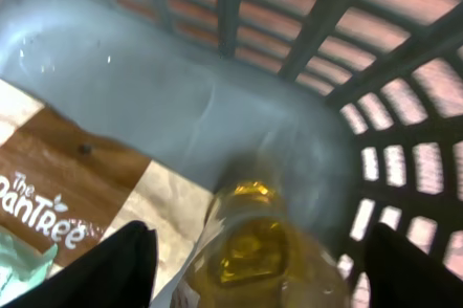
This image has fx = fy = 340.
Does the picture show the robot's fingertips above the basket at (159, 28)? no
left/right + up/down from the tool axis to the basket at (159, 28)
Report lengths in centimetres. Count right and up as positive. (-5.1, +3.4)
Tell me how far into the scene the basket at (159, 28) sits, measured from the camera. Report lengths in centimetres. 19.1
